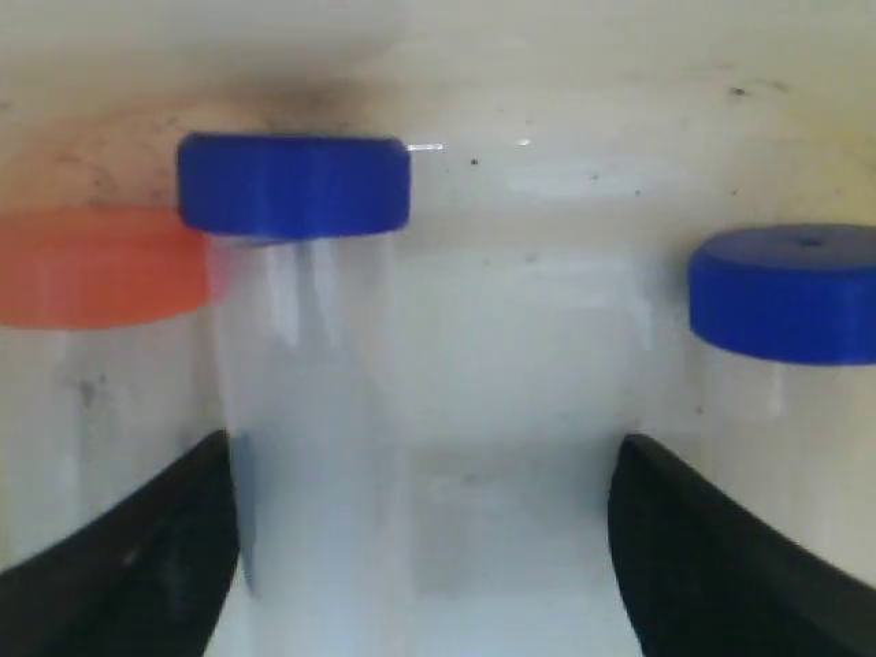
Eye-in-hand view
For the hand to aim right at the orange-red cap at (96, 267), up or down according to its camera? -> It has to go up to point at the orange-red cap at (96, 267).
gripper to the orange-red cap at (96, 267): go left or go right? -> Left, judging by the image.
